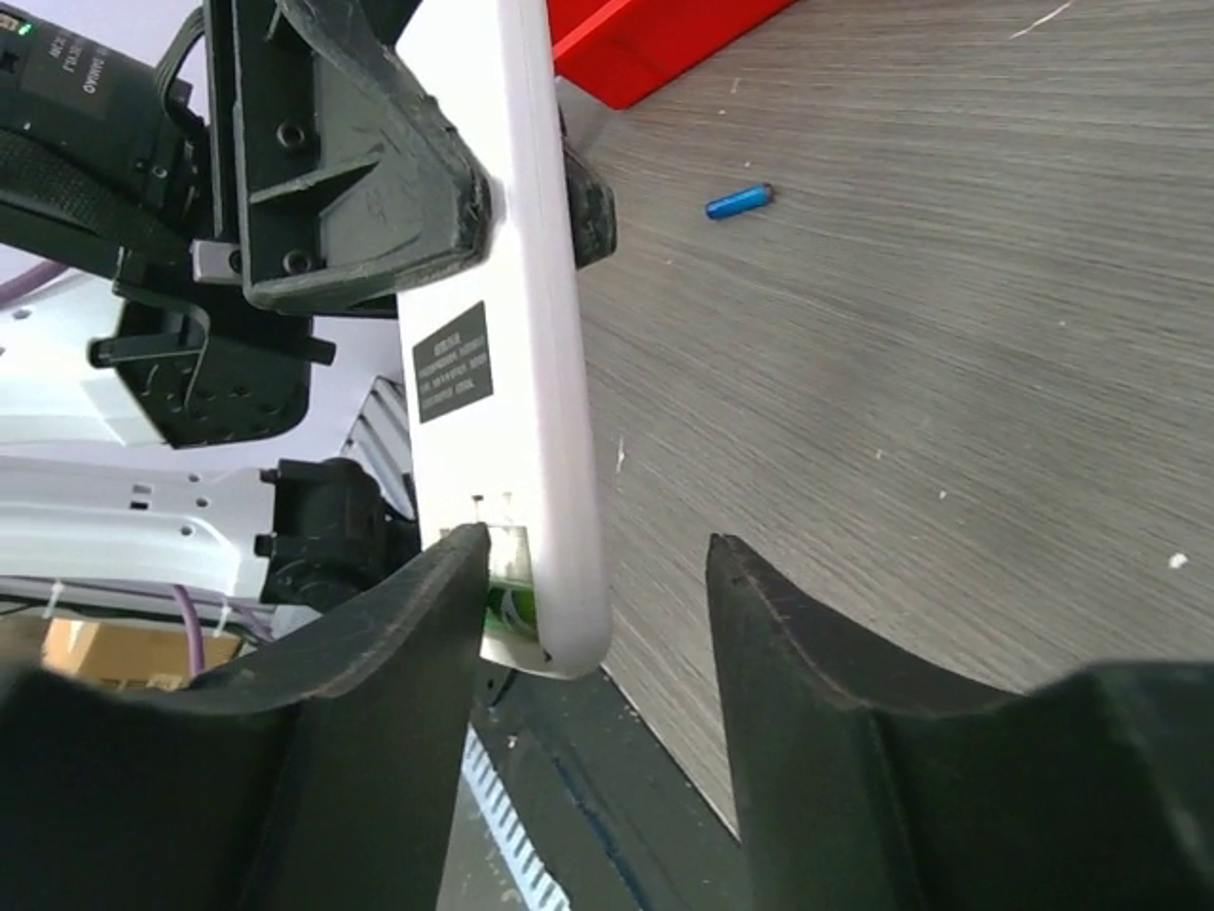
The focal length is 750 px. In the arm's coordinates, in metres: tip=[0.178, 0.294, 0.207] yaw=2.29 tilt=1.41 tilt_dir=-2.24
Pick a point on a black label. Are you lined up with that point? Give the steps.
Black label: at (69, 67)
Spot straight below the gripper: (596, 544)
Gap right in the image ≈ -0.102 m
Gap up in the image ≈ 0.142 m
Image right, in the arm's axes = (cos(yaw), sin(yaw)) = (cos(2.29), sin(2.29)) = (-0.659, 0.752)
Image up, in the arm's axes = (-sin(yaw), cos(yaw)) = (-0.752, -0.659)
Move = gap right × image right + gap up × image up = -0.102 × (-0.659, 0.752) + 0.142 × (-0.752, -0.659) = (-0.040, -0.170) m
Target = tip + move = (0.178, 0.294) + (-0.040, -0.170) = (0.138, 0.124) m
Distance to move = √((-0.040)² + (-0.170)²) = 0.175 m
Lined up (within 0.02 m)? 0.175 ≥ 0.02, so no
